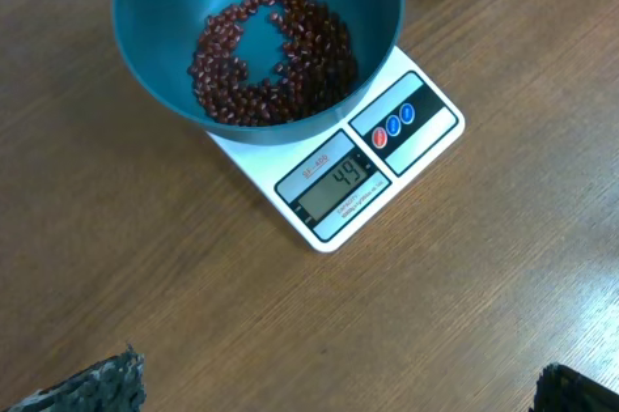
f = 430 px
How far laterally do the gripper fingers have to travel to be aligned with the scale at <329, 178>? -> 1.2 centimetres left
Which way is the blue round button at <407, 110> from the gripper, left or right? -> Right
According to the camera on the gripper, do we move up or down to point at the blue round button at <407, 110>? -> Up
